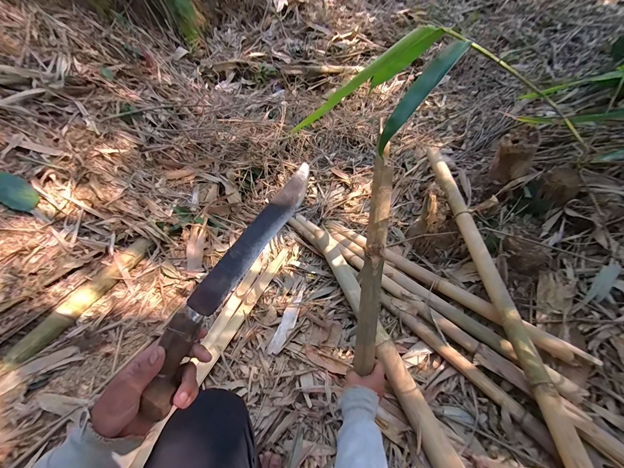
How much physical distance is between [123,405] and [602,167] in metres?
1.616

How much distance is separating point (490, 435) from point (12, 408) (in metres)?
1.243

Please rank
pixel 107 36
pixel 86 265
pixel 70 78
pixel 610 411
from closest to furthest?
pixel 610 411
pixel 86 265
pixel 70 78
pixel 107 36

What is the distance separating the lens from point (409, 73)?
7.921 feet

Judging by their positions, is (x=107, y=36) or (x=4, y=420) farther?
(x=107, y=36)

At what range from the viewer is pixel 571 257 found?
2.834 feet

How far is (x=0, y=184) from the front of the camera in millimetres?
988

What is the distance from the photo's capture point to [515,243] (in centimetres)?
83.4

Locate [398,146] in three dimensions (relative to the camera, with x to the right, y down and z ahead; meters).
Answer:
(0.560, -0.569, 1.735)

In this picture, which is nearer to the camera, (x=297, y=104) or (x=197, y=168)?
(x=197, y=168)

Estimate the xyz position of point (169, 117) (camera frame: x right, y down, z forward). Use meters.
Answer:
(-0.785, -0.639, 1.474)

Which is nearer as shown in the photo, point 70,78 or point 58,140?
point 58,140

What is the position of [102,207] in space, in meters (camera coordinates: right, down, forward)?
(-0.857, -0.110, 1.098)

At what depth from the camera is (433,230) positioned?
103.2 cm

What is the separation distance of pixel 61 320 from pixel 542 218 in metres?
1.707

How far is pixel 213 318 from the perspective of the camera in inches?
38.10

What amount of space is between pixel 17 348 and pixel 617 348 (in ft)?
5.477

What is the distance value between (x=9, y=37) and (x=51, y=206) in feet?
3.168

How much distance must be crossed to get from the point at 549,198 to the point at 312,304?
0.950 metres

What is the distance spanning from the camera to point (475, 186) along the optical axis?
3.863ft

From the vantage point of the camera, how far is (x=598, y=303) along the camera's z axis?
0.761 metres

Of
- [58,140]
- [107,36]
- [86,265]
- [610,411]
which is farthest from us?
[107,36]

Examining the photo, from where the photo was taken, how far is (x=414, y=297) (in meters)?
0.911
